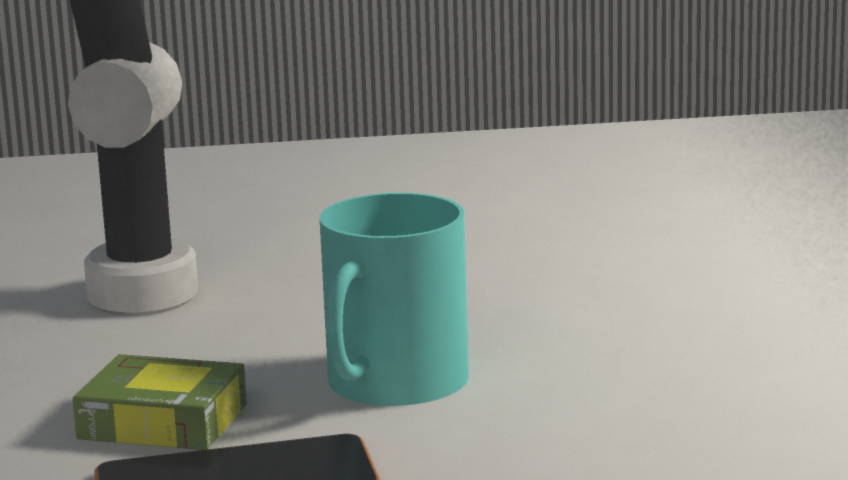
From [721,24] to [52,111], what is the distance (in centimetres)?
119.9

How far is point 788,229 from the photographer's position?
60.21 inches

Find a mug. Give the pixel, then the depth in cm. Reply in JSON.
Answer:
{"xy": [395, 298], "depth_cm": 121.2}

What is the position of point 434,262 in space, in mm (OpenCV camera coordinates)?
(6, 14, 1213)

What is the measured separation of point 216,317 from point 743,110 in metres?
2.388

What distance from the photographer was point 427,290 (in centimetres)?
121.6

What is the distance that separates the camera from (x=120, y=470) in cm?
114.0

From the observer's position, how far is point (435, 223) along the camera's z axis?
1278 mm

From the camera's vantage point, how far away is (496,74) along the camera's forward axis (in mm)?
3490

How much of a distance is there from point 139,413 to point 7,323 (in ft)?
0.807

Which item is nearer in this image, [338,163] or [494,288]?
[494,288]

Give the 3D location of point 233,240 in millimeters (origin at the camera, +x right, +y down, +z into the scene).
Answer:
(-148, 0, 1549)

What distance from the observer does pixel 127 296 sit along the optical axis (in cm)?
139.1

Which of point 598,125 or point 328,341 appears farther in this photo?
point 598,125

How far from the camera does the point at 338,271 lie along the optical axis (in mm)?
1194

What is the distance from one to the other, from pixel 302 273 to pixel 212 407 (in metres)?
0.298

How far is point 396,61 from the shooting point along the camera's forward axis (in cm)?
343.1

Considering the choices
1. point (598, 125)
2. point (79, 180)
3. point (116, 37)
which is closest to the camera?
point (116, 37)
